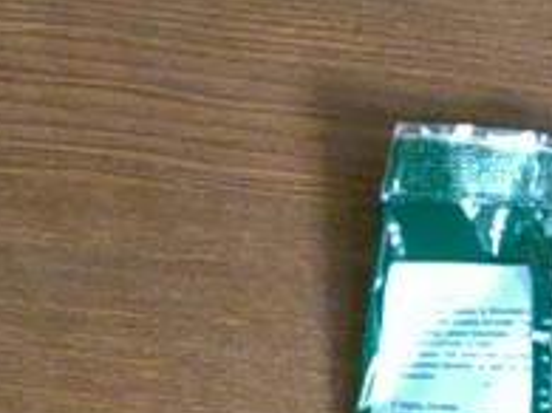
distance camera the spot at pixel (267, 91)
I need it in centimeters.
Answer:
32.1 cm.
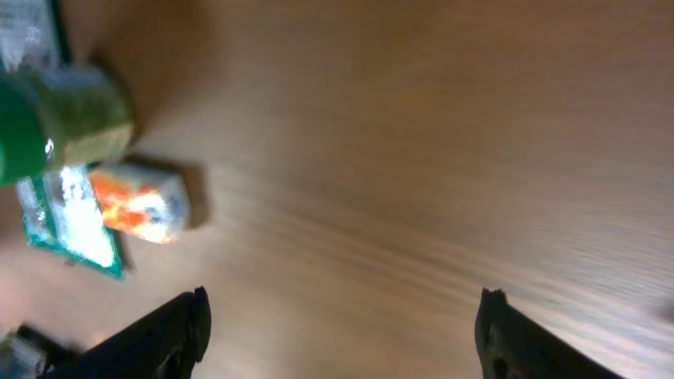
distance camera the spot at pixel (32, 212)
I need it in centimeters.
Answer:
34.0 cm.
